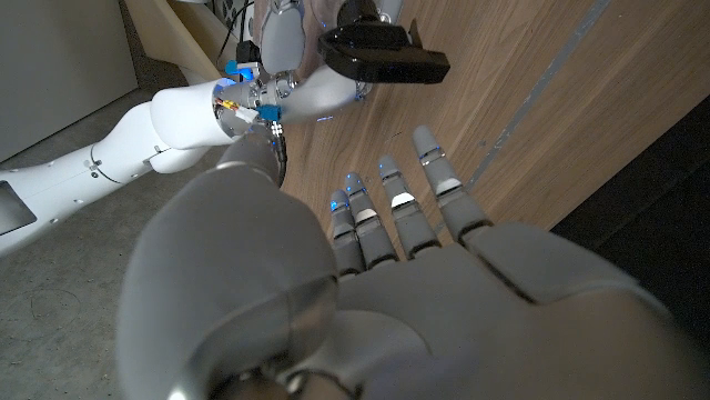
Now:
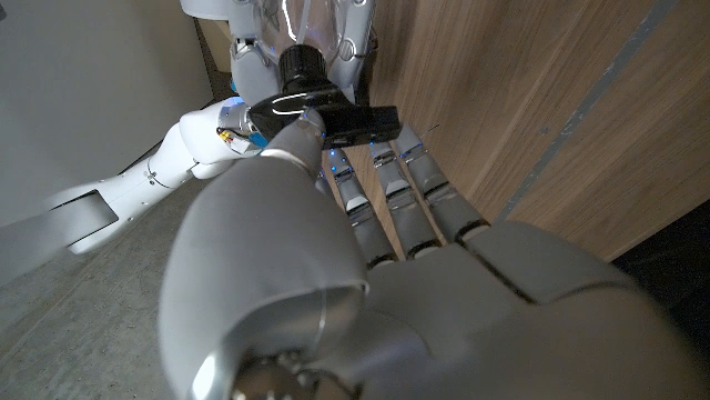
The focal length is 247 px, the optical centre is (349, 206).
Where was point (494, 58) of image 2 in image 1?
[449, 79]
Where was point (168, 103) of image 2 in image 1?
[76, 85]
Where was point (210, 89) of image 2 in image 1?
[134, 77]
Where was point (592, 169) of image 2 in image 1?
[514, 177]
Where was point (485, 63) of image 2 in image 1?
[442, 83]
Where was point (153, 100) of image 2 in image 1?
[55, 78]
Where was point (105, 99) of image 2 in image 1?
out of view
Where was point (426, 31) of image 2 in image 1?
hidden
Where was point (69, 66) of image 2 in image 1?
out of view
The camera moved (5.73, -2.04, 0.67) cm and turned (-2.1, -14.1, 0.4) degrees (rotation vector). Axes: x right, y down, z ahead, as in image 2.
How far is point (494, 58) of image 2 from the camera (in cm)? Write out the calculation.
Match in image 1: (449, 79)
Lens distortion: small, but non-square pixels can throw off triangulation
Depth by eye ~ 34.5 cm
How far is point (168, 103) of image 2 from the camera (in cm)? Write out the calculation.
Match in image 1: (76, 85)
Lens distortion: small, but non-square pixels can throw off triangulation
Depth by eye ~ 119.6 cm
